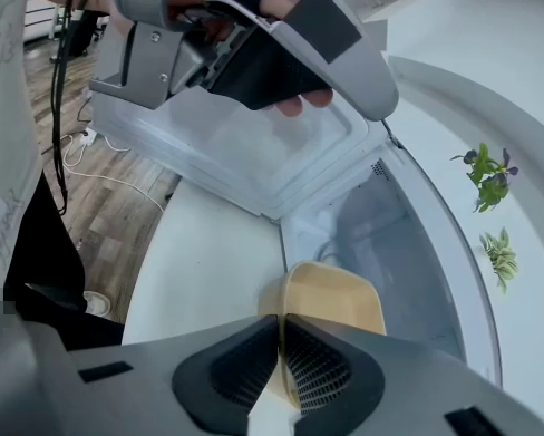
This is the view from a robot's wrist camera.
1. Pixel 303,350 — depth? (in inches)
3.1
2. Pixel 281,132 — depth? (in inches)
7.9
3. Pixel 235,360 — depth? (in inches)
2.3
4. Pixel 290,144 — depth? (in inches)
8.4
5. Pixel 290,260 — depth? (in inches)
10.8
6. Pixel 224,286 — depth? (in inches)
8.3
